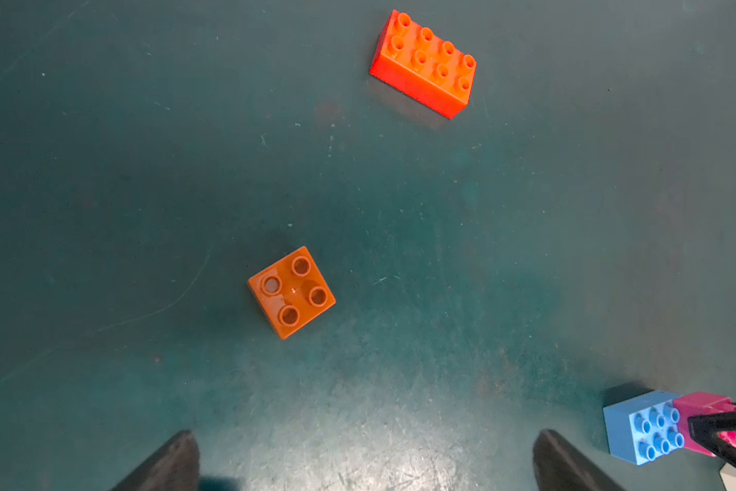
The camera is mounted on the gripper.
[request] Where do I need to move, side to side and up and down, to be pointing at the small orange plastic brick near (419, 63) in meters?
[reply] right by 0.032 meters; up by 0.095 meters
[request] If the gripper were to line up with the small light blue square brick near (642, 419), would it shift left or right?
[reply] right
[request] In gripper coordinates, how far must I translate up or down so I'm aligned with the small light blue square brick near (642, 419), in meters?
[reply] down by 0.104 meters
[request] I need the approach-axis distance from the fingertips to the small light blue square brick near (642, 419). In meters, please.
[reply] about 0.100 meters
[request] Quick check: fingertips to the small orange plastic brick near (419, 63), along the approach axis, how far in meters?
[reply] about 0.174 meters
